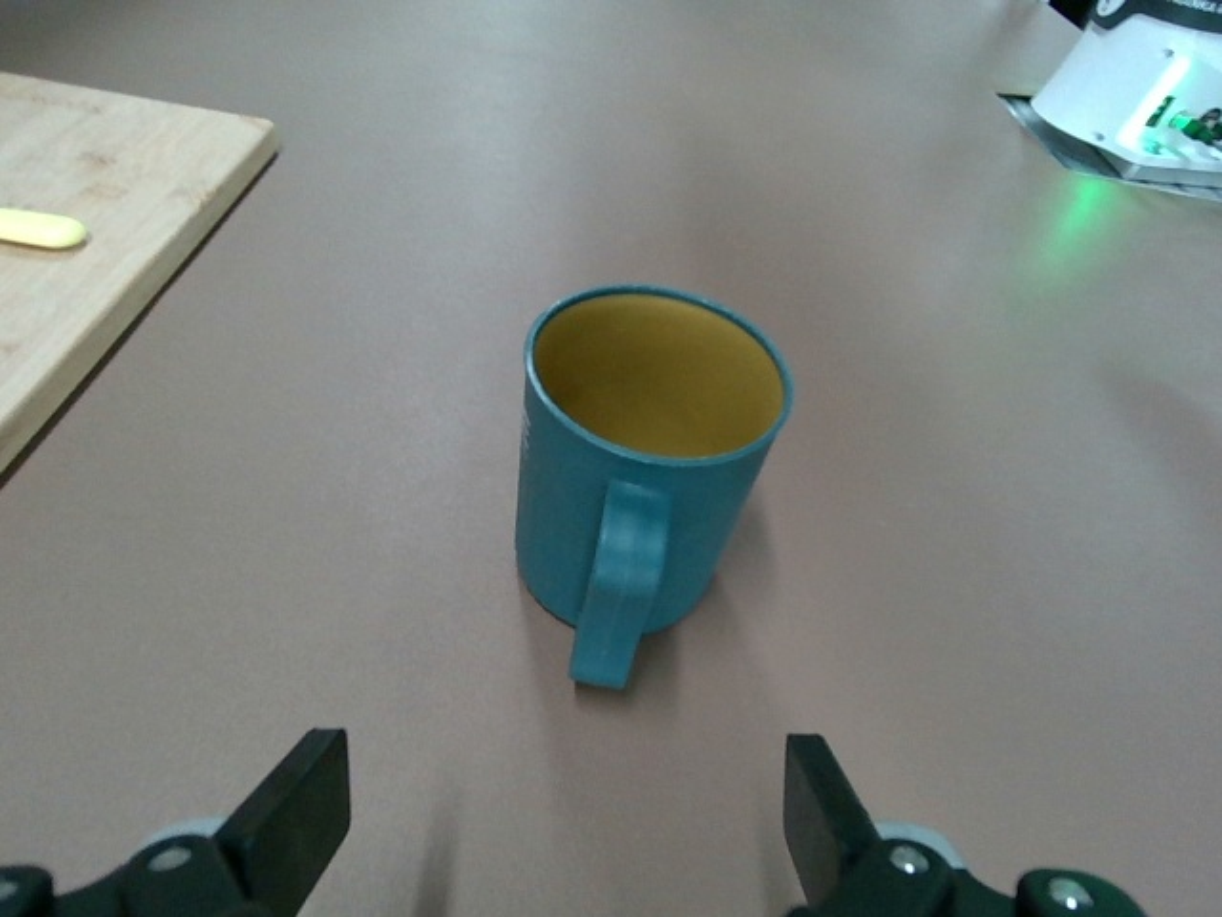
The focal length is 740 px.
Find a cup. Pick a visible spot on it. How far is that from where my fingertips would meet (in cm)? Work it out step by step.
Where the fingertips would meet: at (570, 746), depth ≈ 16.4 cm
Cup: at (659, 396), depth ≈ 26.8 cm
Ahead = object depth - fingertip depth = 26.8 - 16.4 = 10.4 cm
Right of the fingertips ≈ 2.6 cm
Down from the fingertips ≈ -8.8 cm
Straight-line distance = sqrt(ahead^2 + right^2 + down^2) = sqrt(10.4^2 + 2.6^2 + (-8.8)^2) = 13.9 cm
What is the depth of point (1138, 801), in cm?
24.9
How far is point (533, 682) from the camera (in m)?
0.245
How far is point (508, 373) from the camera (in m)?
0.353
